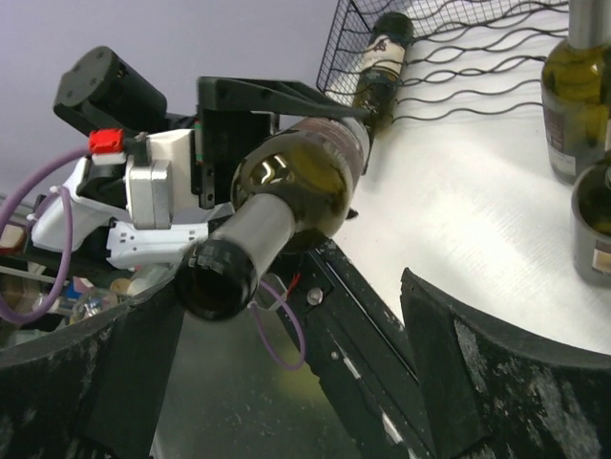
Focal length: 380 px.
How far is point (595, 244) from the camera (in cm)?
30.9
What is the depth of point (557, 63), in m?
0.332
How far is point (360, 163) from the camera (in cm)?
25.9
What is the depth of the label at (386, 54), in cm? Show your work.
Real size ~ 6.7 cm
Edge pixels: (364, 51), (403, 57)
Size in the image = sqrt((403 - 364)**2 + (57 - 51)**2) = 39 px
Depth = focal length * real size / size in the image = 380 * 6.7 / 39 = 65.3 cm
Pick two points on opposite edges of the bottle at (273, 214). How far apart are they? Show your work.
Real size ~ 5.8 cm
Edge pixels: (236, 170), (303, 251)
Size in the image = sqrt((303 - 236)**2 + (251 - 170)**2) = 105 px
